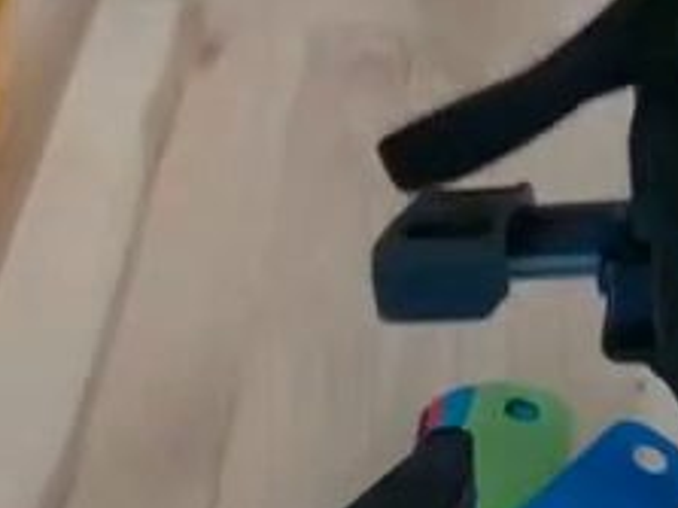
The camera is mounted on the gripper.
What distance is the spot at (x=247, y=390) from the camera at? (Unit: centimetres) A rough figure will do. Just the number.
34
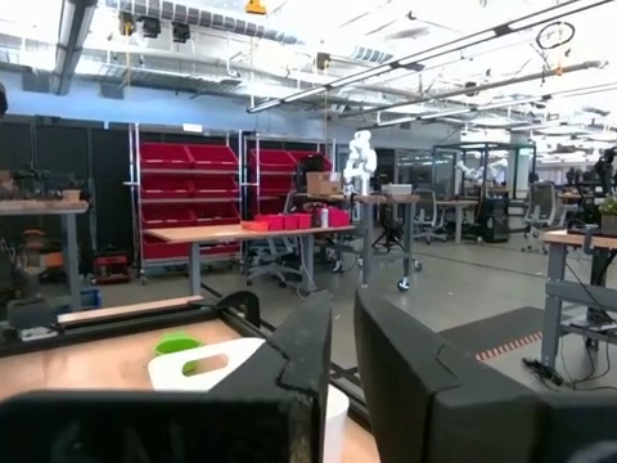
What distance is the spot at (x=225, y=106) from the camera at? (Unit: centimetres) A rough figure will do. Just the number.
546
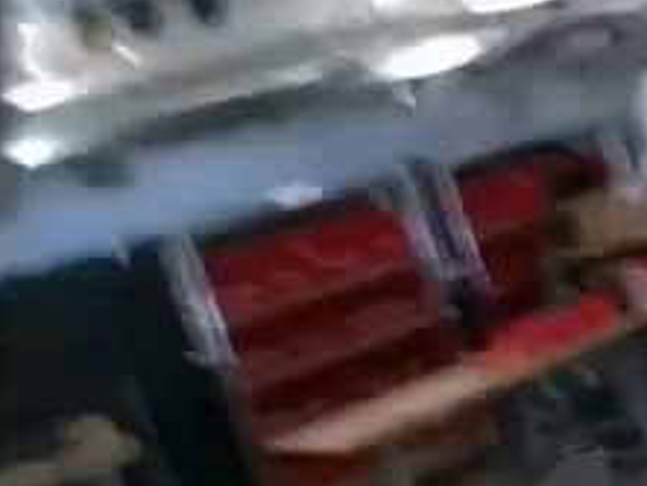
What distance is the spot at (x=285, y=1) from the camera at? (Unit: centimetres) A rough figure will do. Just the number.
462
